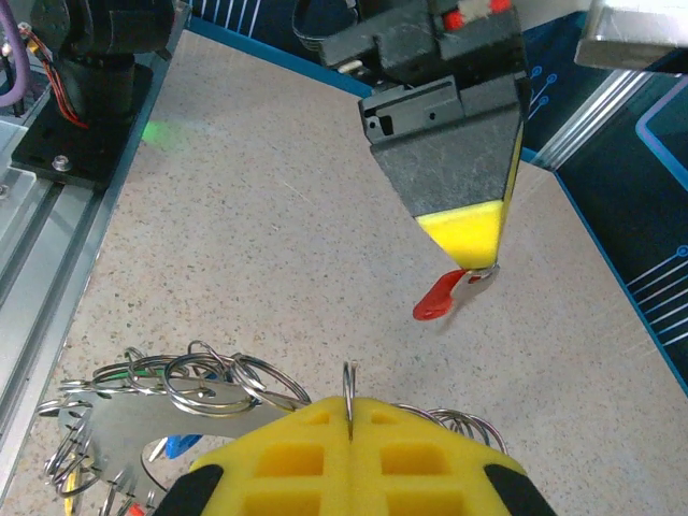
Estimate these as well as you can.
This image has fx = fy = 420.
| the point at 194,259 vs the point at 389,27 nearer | The point at 389,27 |
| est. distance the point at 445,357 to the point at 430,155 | 11.6 in |
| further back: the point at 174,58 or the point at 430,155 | The point at 174,58 |
